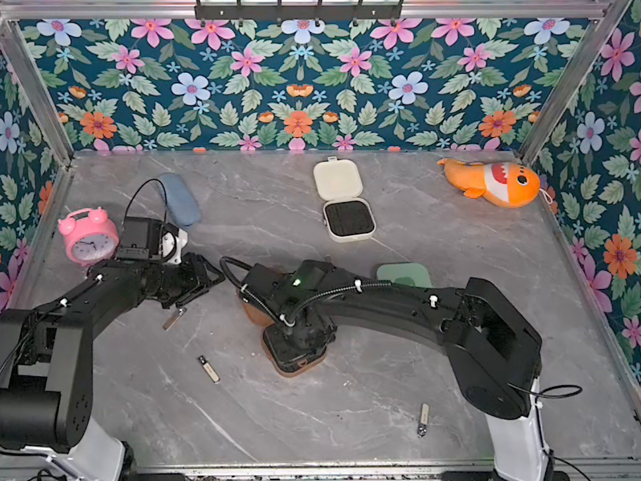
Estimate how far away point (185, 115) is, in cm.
117.5
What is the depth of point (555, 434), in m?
0.81
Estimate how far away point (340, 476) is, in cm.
78.4
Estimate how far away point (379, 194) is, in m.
1.15
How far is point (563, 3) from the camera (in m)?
0.95
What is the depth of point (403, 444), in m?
0.81
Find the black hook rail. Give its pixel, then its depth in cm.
(318, 12), 93.6 cm
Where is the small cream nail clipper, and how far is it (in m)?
(216, 376), 0.875 m
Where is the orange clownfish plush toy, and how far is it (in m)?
(502, 184), 1.065 m
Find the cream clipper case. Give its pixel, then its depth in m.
(348, 216), 1.098 m
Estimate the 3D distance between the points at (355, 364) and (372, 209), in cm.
36.8
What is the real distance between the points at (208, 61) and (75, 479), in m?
0.81
